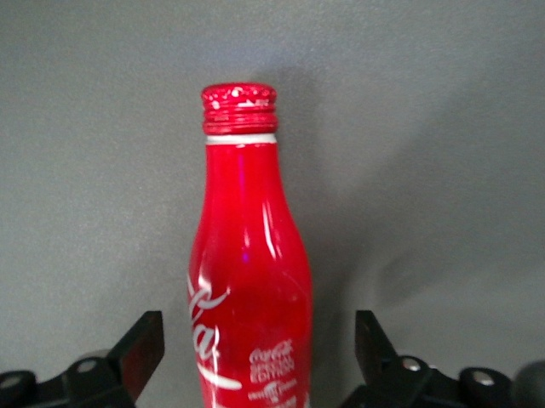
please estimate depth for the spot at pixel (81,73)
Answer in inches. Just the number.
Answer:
5.9
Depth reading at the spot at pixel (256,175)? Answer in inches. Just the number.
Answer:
5.0
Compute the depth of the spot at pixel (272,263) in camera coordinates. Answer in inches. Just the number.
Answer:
4.9
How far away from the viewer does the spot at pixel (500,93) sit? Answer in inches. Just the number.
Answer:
5.6
